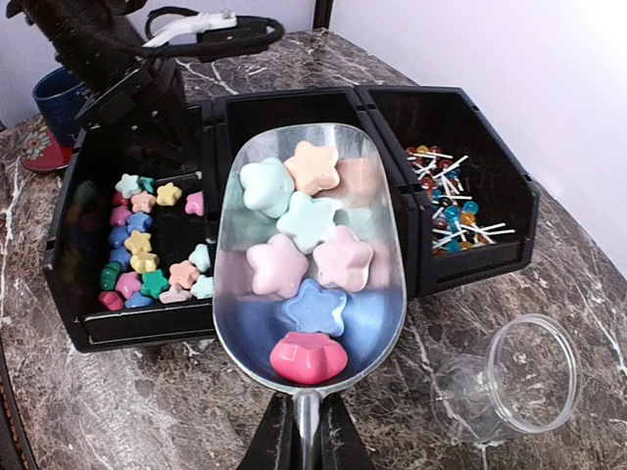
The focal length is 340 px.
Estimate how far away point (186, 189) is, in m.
0.291
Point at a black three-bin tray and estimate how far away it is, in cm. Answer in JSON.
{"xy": [402, 117], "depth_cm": 30.4}
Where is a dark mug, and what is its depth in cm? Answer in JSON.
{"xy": [51, 97], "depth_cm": 29.0}
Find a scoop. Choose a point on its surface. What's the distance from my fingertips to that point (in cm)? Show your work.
Where the fingertips would meet: pixel (305, 405), depth ≈ 9.4 cm
Scoop: pixel (249, 322), depth ≈ 10.5 cm
Ahead = object depth - fingertip depth = 10.5 - 9.4 = 1.1 cm
Right of the fingertips ≈ -1.8 cm
Down from the fingertips ≈ -2.4 cm
Distance = √(ahead² + right² + down²) = √(1.1² + (-1.8)² + (-2.4)²) = 3.2 cm
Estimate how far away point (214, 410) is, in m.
0.229
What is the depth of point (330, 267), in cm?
11.8
